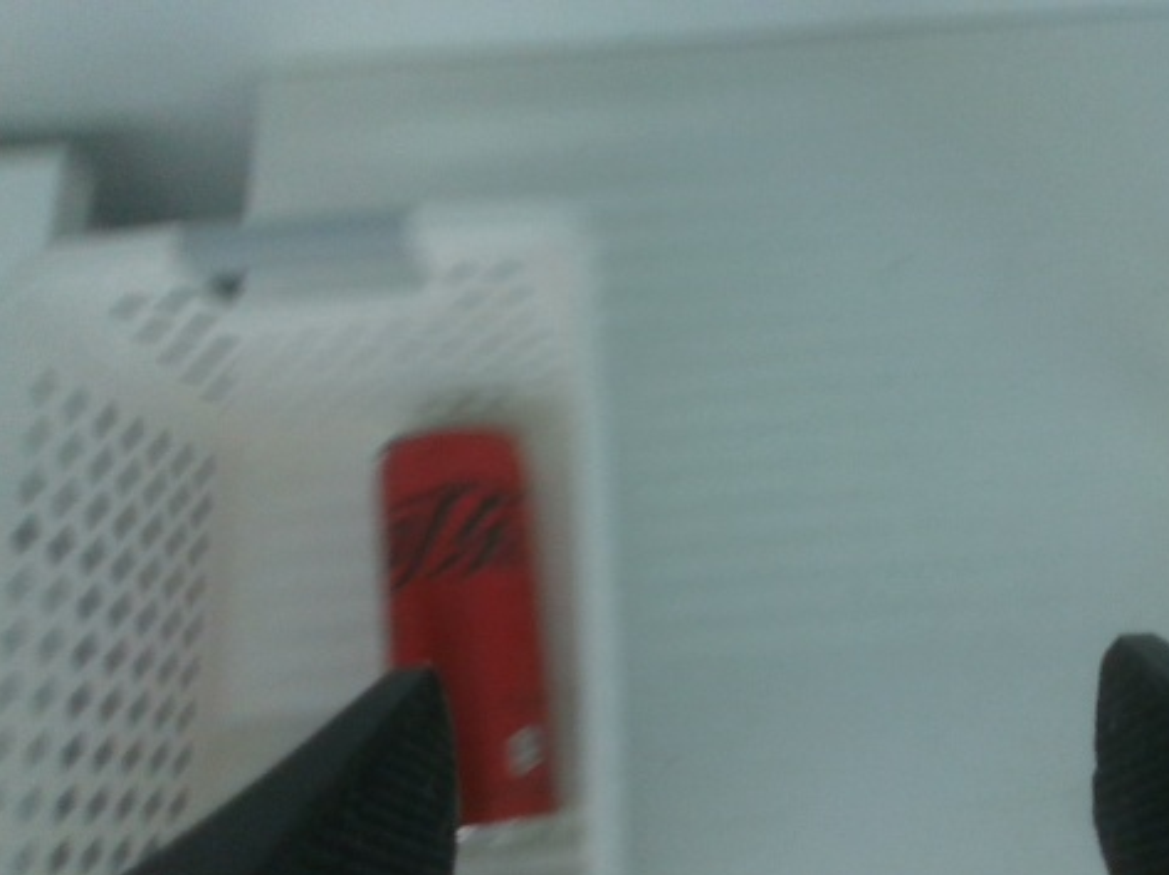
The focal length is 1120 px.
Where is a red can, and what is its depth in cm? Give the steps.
Position in the image: (458, 517)
Opposite edges: (445, 432), (481, 821)
Apparent span = √((481 - 445)² + (821 - 432)²) = 391 px
True span ≈ 14.0 cm
Depth = focal length · true span / apparent span = 1120 · 14.0 / 391 = 40.1 cm
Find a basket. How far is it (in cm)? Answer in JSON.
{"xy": [216, 359], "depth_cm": 39.0}
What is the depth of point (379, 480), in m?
0.42
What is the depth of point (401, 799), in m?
0.10
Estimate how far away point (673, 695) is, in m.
0.44
